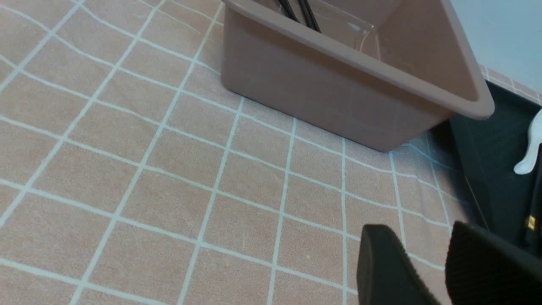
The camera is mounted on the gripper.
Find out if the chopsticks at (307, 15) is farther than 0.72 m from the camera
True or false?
false

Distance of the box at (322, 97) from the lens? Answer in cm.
29.1 cm

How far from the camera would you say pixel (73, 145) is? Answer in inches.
8.9 in

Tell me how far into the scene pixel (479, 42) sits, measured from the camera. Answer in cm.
54.0 cm

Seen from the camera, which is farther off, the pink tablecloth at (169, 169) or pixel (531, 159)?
pixel (531, 159)

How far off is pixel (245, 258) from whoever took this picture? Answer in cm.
22.3 cm

